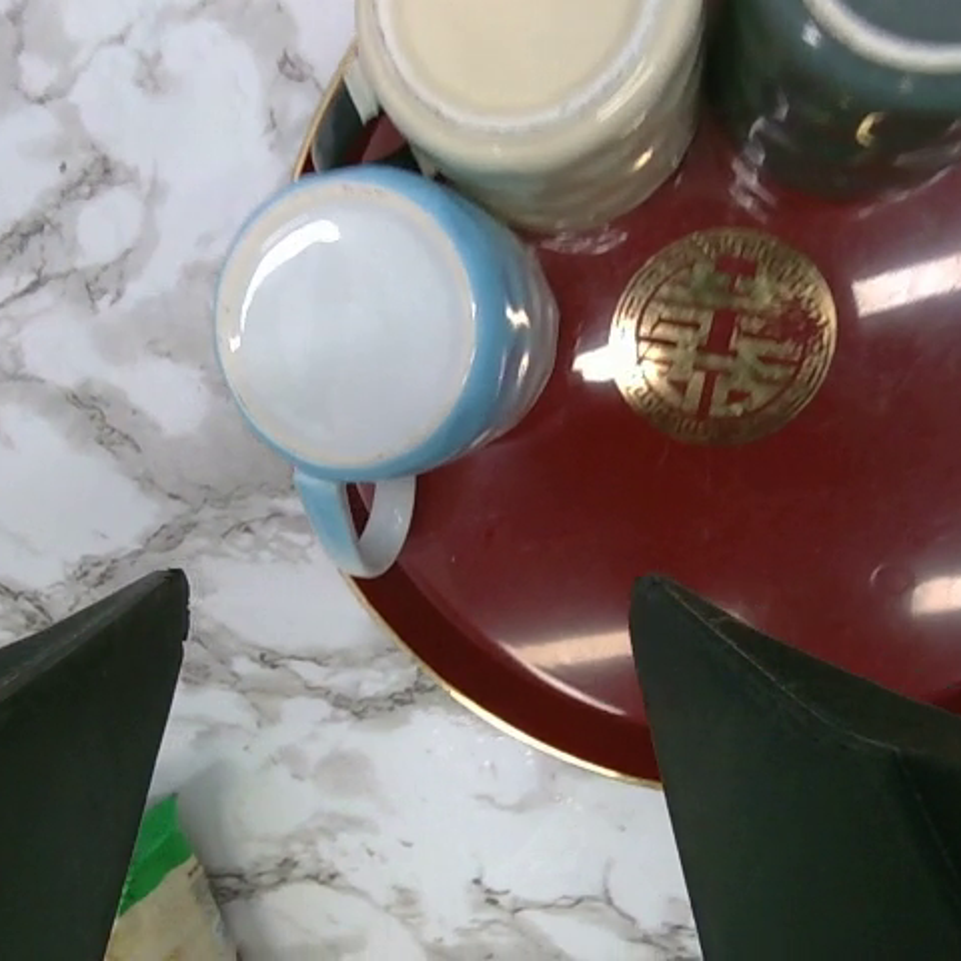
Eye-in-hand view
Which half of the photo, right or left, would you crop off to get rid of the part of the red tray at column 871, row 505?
right
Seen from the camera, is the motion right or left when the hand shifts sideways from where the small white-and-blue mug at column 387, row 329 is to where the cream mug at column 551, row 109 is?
right
